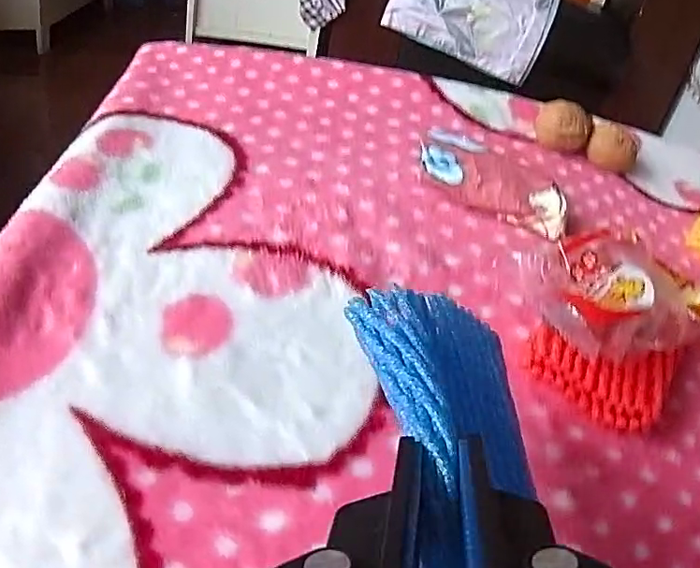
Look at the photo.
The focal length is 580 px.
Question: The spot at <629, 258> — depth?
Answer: 23 centimeters

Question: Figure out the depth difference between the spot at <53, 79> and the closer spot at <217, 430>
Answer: 123 centimeters

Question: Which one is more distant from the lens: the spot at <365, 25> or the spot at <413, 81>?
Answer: the spot at <365, 25>

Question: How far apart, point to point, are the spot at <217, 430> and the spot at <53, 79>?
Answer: 160 centimeters

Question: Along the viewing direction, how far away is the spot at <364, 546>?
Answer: 8 centimeters

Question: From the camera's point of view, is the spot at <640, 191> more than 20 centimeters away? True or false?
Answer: true

